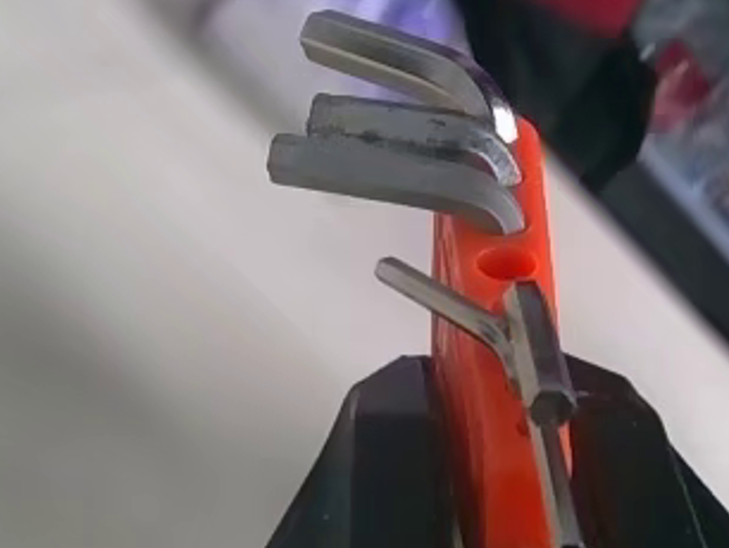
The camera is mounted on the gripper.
Order the spot at pixel (727, 544) and the spot at pixel (63, 401) by distance to the camera: which is closest?
a. the spot at pixel (63, 401)
b. the spot at pixel (727, 544)
b.
which is deeper the hex key holder @ (489, 425) or the spot at pixel (29, 318)
a. the spot at pixel (29, 318)
b. the hex key holder @ (489, 425)
a.
Need the closer of the spot at pixel (287, 172) and the spot at pixel (163, 444) to the camera.
a. the spot at pixel (287, 172)
b. the spot at pixel (163, 444)
a.
The spot at pixel (611, 427) and the spot at pixel (232, 134): how much farther off is the second one?
a. 27.0 cm
b. 14.2 cm
a.
